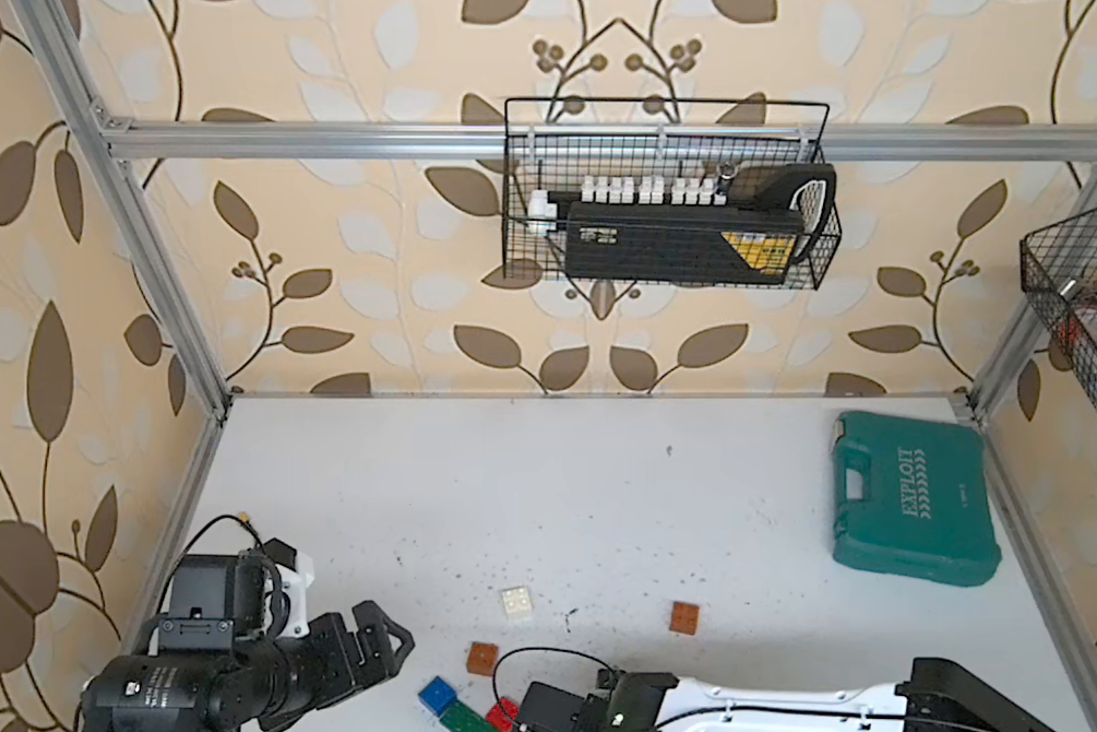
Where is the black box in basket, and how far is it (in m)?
(768, 220), 0.836 m
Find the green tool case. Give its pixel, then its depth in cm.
(914, 495), 104.3 cm
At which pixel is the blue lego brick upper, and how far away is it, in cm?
(437, 694), 91.5 cm
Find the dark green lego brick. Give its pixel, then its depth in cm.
(471, 727), 89.8 cm
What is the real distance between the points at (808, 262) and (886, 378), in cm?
39.1
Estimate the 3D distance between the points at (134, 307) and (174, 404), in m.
0.156
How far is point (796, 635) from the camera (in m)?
0.992
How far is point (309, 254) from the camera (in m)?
1.069
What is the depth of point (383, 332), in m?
1.178
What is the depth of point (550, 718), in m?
0.666
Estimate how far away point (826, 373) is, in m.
1.235
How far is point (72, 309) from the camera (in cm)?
89.9
